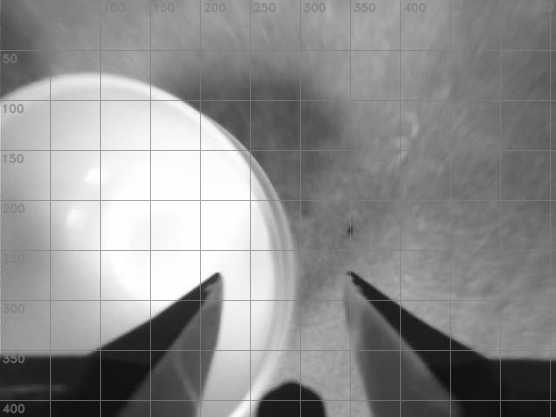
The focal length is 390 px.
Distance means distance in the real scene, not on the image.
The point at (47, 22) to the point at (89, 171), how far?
about 10.2 cm
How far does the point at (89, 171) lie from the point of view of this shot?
about 18.4 cm
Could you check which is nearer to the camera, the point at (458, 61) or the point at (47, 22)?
the point at (458, 61)
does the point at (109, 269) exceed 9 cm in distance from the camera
yep
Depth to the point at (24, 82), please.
about 22.2 cm
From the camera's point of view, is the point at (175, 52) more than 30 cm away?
nope
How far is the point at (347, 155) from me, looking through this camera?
about 19.1 cm
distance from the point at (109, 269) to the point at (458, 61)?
about 19.9 cm
